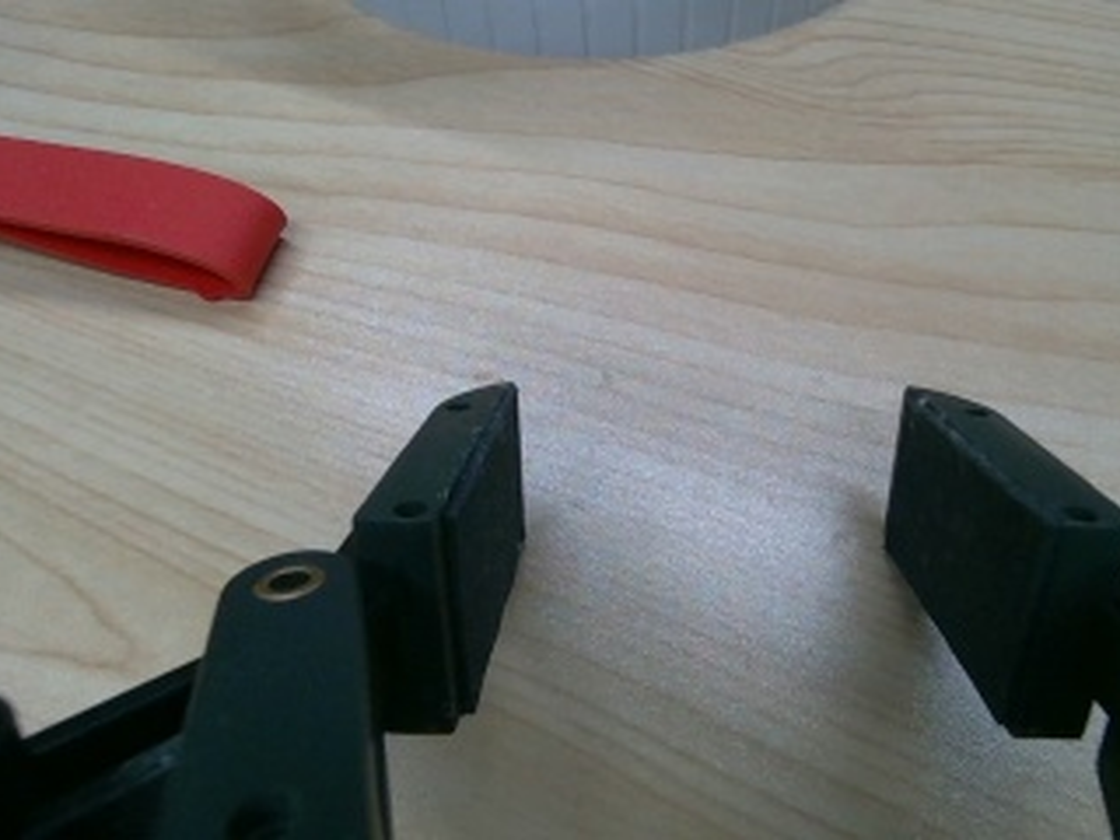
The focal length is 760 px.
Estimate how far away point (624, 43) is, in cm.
15.8
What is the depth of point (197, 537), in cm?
10.8
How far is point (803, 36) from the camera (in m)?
0.165
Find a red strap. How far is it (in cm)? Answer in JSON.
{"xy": [138, 218], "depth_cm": 12.0}
